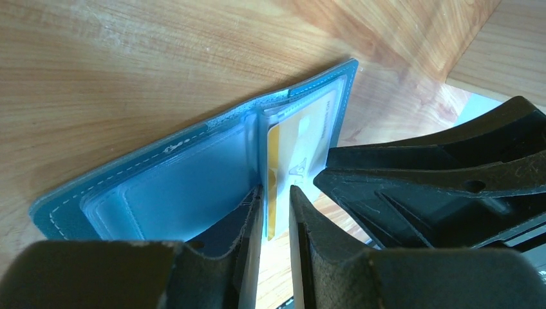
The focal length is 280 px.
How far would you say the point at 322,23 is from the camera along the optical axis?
0.432 feet

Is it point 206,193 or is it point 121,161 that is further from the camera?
point 206,193

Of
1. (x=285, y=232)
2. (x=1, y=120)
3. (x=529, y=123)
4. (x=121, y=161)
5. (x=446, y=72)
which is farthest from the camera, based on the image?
(x=446, y=72)

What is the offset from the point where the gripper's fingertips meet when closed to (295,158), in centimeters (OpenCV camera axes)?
(1.1, -1.7, 0.3)

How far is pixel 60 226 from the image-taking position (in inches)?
3.24

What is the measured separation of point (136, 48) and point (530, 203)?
0.556ft

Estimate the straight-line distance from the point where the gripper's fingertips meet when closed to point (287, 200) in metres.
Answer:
0.02

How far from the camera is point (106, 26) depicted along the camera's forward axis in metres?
0.07

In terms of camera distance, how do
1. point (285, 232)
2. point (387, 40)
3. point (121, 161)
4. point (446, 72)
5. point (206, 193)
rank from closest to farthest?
1. point (121, 161)
2. point (206, 193)
3. point (387, 40)
4. point (285, 232)
5. point (446, 72)

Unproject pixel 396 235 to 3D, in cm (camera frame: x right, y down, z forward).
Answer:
(7.3, 4.8, 16.9)

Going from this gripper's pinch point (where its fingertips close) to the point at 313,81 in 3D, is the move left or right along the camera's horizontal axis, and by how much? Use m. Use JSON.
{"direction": "right", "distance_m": 0.019}

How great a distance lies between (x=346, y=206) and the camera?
17.0cm

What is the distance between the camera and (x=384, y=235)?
0.17m

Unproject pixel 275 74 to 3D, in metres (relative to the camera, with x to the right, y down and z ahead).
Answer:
(-0.001, -0.037, 0.125)

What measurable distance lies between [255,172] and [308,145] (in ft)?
0.12

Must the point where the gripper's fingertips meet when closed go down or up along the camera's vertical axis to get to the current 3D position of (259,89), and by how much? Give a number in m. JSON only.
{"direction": "up", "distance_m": 0.047}

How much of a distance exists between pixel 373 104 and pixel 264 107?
132 millimetres

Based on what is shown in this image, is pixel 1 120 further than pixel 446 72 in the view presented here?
No

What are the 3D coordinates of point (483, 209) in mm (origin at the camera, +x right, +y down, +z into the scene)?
(104, 26, 139)

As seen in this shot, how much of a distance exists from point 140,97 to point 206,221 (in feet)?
0.22

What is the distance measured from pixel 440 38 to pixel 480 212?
0.648 feet

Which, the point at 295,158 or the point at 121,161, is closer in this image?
the point at 121,161

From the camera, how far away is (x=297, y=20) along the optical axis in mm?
119

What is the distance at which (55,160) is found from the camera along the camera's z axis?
0.253ft

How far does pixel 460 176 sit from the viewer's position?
0.448 ft

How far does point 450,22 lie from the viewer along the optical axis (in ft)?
0.87
